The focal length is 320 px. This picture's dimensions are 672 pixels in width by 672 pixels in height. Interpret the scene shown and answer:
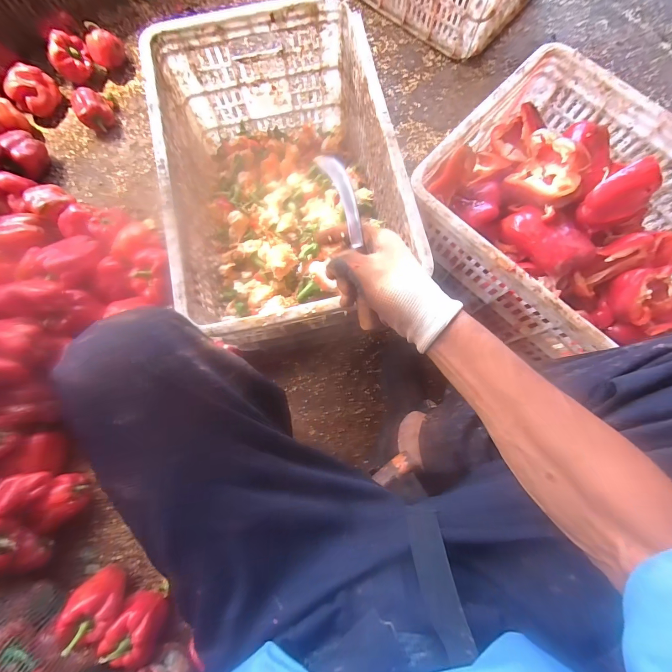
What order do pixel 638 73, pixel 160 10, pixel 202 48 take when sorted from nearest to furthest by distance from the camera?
pixel 202 48, pixel 638 73, pixel 160 10

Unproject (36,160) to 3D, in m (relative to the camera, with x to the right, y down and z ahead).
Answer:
(-0.748, -0.438, 0.809)

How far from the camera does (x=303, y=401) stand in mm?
696

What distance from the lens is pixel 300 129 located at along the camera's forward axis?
30.15 inches

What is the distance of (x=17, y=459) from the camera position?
0.68 m

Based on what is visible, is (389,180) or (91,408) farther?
(389,180)

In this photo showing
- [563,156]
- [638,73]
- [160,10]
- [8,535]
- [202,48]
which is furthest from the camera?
[160,10]

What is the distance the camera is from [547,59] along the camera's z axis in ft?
1.68

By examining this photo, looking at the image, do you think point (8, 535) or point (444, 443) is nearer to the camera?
point (444, 443)

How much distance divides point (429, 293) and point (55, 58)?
1.17 meters

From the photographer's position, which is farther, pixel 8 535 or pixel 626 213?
pixel 8 535

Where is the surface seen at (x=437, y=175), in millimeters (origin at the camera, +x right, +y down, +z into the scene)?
(150, -239, 480)

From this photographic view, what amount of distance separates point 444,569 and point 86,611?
26.80 inches

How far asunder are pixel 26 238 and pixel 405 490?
39.06 inches

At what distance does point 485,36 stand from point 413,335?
36.05 inches

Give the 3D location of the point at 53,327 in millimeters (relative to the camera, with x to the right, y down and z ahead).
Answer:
(-598, -18, 685)

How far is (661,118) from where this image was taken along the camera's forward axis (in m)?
0.48

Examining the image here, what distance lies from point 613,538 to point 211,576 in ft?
1.08

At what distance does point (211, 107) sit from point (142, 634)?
1.03 meters

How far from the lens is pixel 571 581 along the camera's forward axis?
32.3 cm

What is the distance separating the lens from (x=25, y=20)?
0.88 m

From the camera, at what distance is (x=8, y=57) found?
862mm

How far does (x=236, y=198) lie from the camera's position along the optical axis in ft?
2.05
